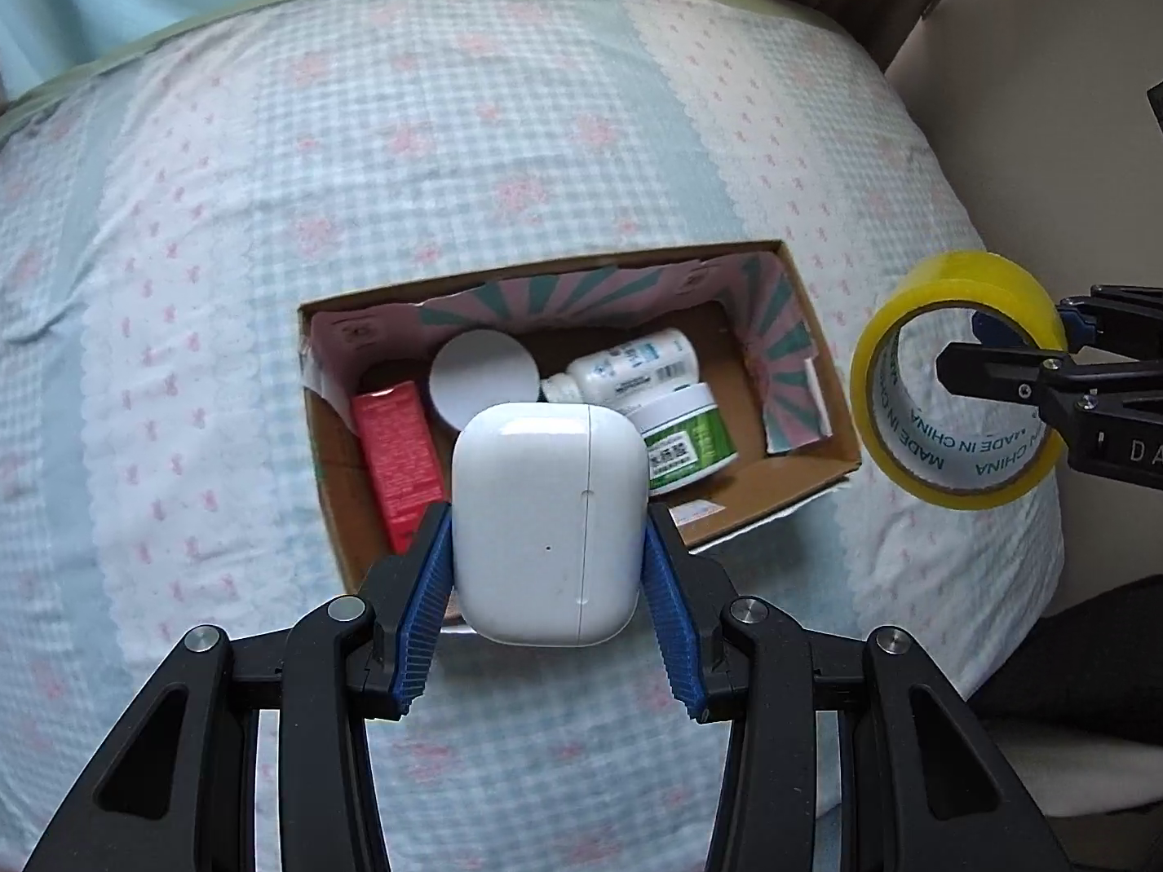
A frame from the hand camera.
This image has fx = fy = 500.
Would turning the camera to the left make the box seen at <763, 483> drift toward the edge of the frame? Yes.
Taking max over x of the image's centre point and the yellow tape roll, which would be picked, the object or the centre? The object.
